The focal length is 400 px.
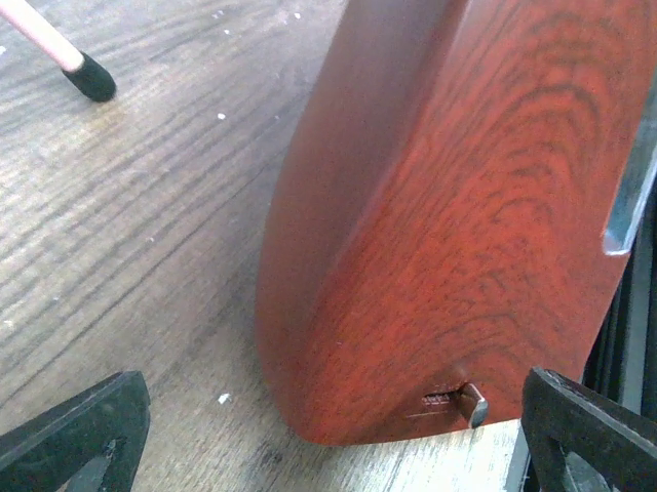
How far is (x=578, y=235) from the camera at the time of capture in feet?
0.355

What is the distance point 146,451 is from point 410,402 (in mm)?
98

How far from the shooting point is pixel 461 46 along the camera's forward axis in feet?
0.243

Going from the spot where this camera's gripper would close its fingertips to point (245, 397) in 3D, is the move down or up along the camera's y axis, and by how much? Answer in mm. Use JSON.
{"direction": "down", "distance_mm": 25}

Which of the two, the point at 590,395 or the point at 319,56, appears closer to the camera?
the point at 590,395

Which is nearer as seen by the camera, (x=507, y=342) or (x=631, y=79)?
(x=631, y=79)

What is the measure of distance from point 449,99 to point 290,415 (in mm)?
101

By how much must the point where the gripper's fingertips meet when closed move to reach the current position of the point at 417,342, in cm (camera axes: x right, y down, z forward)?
(2.3, -0.9, 1.5)

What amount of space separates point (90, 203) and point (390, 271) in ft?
0.574

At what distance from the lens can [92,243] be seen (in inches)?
7.46

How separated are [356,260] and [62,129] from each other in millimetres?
221

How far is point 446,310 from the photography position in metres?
0.106

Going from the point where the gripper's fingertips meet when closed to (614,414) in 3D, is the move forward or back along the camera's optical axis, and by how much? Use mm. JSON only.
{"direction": "back", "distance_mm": 27}

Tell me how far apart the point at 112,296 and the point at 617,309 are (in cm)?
25.7

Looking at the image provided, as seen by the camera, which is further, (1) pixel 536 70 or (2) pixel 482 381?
(2) pixel 482 381

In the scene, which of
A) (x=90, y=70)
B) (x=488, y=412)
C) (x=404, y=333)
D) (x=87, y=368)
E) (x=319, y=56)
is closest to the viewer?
(x=404, y=333)

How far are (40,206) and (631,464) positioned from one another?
0.239m

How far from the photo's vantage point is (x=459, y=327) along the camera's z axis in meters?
0.111

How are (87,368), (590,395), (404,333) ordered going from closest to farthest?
1. (590,395)
2. (404,333)
3. (87,368)

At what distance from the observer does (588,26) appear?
0.264 feet

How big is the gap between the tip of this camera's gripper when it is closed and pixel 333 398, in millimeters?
23

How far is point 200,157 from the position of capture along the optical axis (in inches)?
9.17

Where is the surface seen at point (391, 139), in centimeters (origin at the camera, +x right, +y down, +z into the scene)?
(1.2, -2.3, 8.4)

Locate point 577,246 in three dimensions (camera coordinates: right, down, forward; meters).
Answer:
(0.068, -0.001, 0.110)

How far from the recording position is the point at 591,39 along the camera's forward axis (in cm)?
8.2

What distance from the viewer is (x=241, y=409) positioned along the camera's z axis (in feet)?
0.519

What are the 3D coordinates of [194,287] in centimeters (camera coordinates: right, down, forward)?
(-6.4, 1.8, 18.5)
